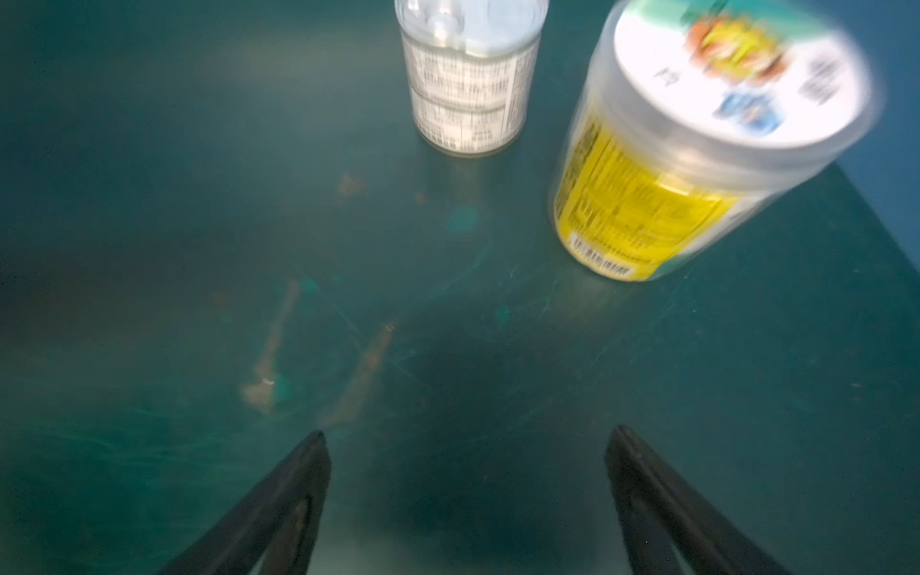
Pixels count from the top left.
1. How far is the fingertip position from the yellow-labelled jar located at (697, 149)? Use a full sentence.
Measured at the fingertips, my distance to the yellow-labelled jar located at (697, 149) is 114mm.
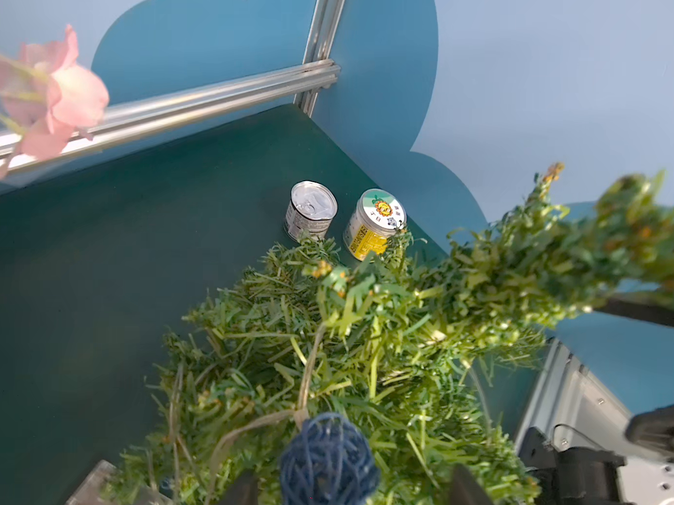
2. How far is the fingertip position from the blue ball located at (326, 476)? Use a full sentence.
Measured at the fingertips, my distance to the blue ball located at (326, 476) is 10mm.
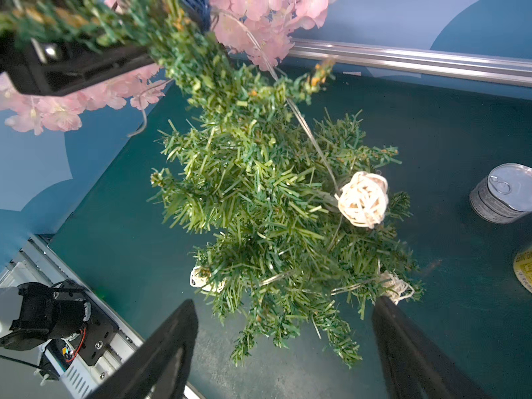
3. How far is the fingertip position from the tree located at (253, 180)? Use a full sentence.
Measured at the fingertips, my distance to the tree located at (253, 180) is 80mm.
